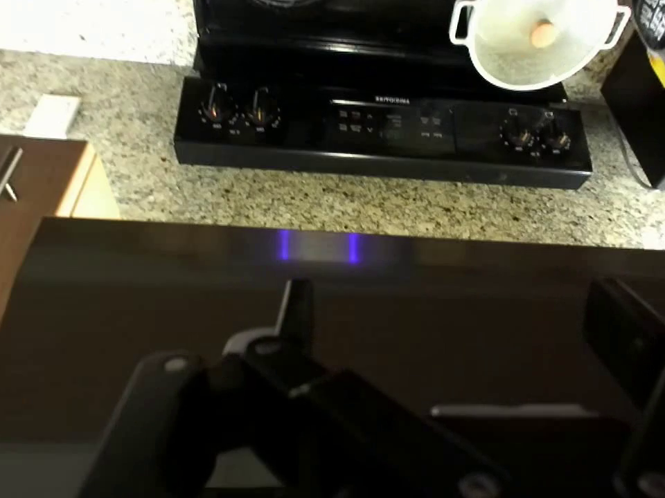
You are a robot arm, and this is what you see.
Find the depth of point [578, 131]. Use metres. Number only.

0.919

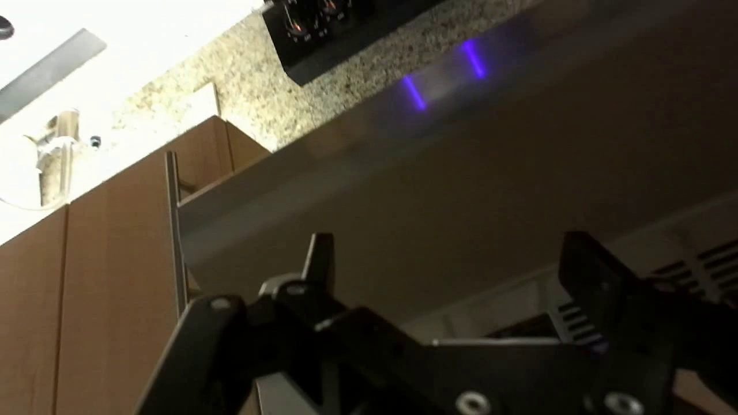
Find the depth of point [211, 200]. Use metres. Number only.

0.279

